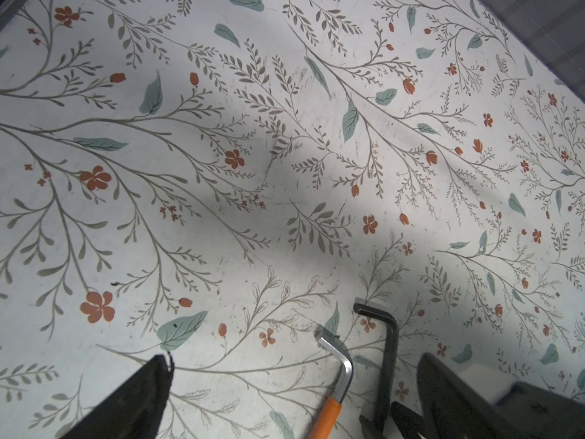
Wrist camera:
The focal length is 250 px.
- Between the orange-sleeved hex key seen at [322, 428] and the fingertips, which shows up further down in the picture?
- the orange-sleeved hex key seen at [322, 428]
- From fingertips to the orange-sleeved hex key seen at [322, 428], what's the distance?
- 12.5 cm
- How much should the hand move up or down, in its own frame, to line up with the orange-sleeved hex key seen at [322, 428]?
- down 11.6 cm
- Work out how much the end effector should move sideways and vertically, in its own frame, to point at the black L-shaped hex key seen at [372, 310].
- right 7.0 cm, down 7.0 cm
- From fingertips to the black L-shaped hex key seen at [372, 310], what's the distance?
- 14.1 cm
